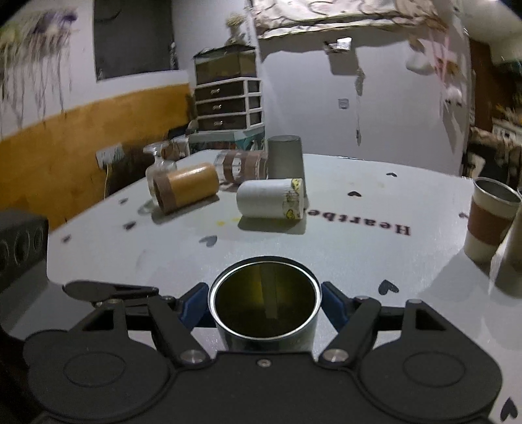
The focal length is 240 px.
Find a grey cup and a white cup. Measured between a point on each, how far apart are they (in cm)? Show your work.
Grey cup: pixel (285, 159), depth: about 39.8 cm
White cup: pixel (271, 198), depth: about 34.3 cm
Offset across the image: about 7.7 cm
Depth offset = 39.8 - 34.3 = 5.5 cm
Total distance = sqrt(offset across the image^2 + depth offset^2) = sqrt(7.7^2 + 5.5^2) = 9.5 cm
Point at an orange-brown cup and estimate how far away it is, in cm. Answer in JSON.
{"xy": [186, 191], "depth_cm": 41.4}
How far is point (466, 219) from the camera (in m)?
0.32
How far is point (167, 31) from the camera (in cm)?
111.8
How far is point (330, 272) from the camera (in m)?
0.27
